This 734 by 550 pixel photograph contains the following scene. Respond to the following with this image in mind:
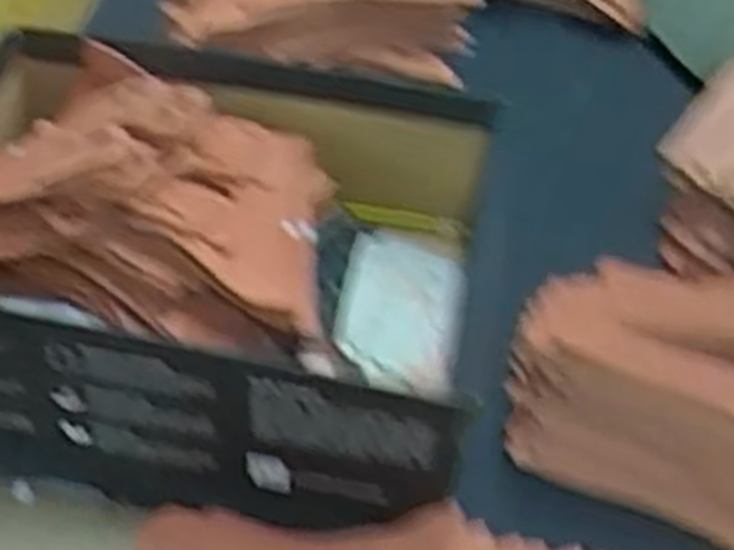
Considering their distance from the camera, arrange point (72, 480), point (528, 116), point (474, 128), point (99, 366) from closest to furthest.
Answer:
1. point (99, 366)
2. point (72, 480)
3. point (474, 128)
4. point (528, 116)

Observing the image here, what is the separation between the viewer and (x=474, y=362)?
0.708 m

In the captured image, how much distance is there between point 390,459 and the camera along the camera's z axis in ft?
1.849

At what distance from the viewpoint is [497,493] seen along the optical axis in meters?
0.659

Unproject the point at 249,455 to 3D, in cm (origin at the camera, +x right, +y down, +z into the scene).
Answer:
(-6.2, 9.5, 59.5)

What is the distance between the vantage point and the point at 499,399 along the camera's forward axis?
667 millimetres

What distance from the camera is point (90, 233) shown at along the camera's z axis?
0.667 meters

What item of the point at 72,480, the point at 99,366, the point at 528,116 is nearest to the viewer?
the point at 99,366

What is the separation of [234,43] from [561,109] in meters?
0.302

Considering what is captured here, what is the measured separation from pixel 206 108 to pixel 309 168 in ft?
0.260

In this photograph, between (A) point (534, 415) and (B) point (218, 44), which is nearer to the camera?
(A) point (534, 415)

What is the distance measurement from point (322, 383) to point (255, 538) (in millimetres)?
120

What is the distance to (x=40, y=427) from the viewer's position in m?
0.609

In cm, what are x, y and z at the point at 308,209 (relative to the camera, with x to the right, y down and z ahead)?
(-3.7, -4.1, 70.5)

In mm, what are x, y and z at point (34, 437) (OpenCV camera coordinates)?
(-183, 90, 616)

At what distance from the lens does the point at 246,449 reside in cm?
59.1

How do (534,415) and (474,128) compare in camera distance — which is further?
(474,128)

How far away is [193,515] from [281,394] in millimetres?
116

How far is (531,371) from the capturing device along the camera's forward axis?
63.9 centimetres

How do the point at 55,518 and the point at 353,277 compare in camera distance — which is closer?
the point at 55,518

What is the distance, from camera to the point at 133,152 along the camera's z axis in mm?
661

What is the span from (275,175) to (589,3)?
0.397m

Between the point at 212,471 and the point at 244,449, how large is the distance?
3.1cm
